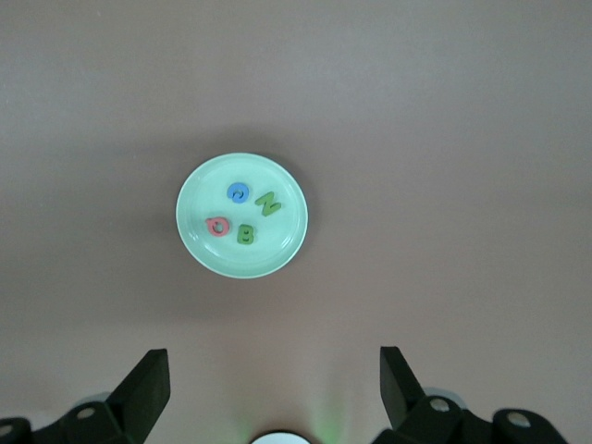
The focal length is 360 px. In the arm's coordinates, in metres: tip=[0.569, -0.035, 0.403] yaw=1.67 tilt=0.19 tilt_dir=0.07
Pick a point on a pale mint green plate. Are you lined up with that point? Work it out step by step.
Pale mint green plate: at (276, 236)
Going straight down, the gripper lands at: (289, 185)
Offset right in the picture ≈ -0.023 m
Offset up in the picture ≈ -0.085 m
Picture right, in the arm's axes = (cos(yaw), sin(yaw)) = (cos(1.67), sin(1.67)) = (-0.099, 0.995)
Picture up, in the arm's axes = (-sin(yaw), cos(yaw)) = (-0.995, -0.099)
Move = offset right · picture right + offset up · picture up = -0.023 · (-0.099, 0.995) + (-0.085) · (-0.995, -0.099) = (0.087, -0.014) m
Goal = tip + move = (0.569, -0.035) + (0.087, -0.014) = (0.656, -0.049) m
Distance to move = √(0.087² + (-0.014)²) = 0.088 m
Lined up (within 0.02 m)? 0.088 ≥ 0.02, so no
